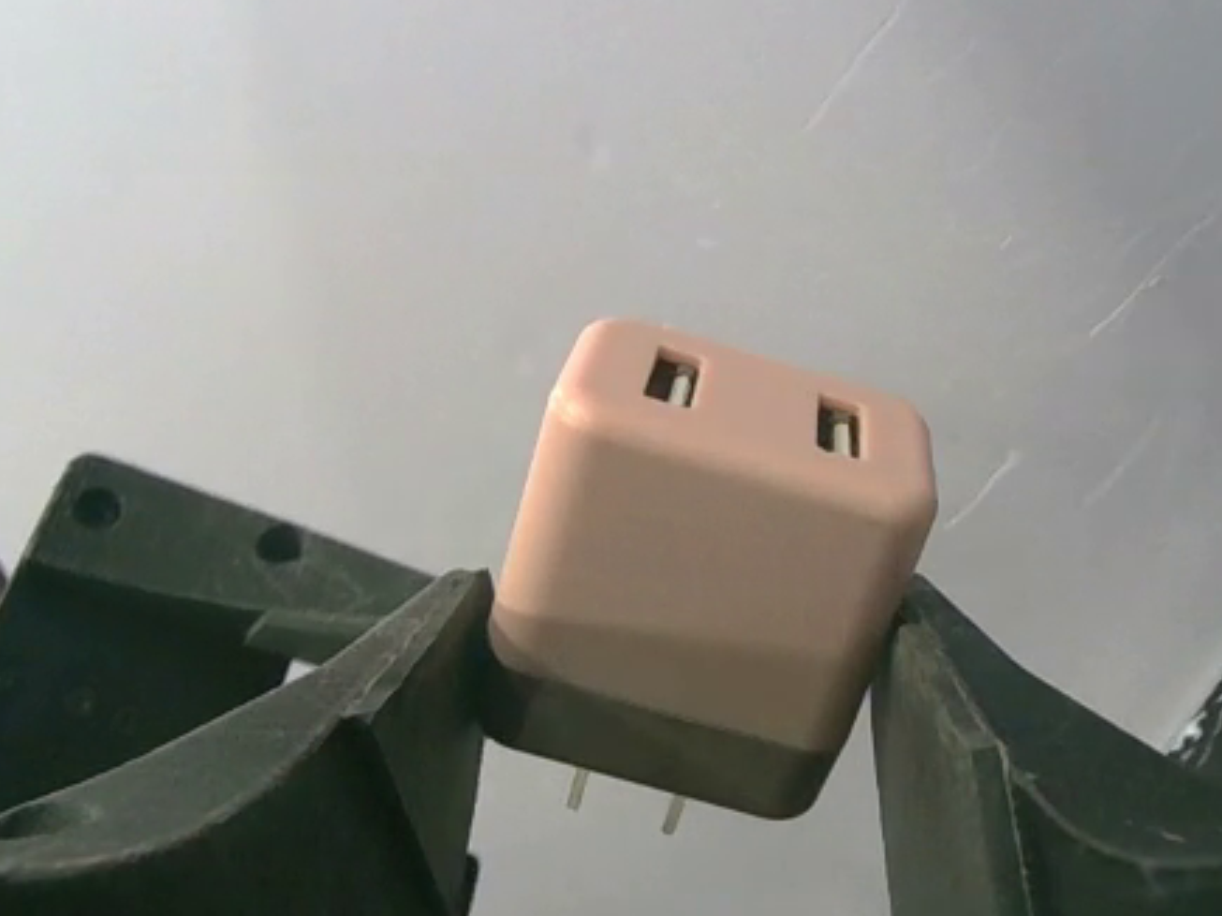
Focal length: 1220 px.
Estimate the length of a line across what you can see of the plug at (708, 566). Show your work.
True span: about 4.8 cm
Edges: (644, 785), (770, 359)
Apparent span = sqrt((770 - 644)^2 + (785 - 359)^2) = 444 px
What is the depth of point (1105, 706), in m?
0.707
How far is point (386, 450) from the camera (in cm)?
63.1
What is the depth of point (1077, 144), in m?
0.620
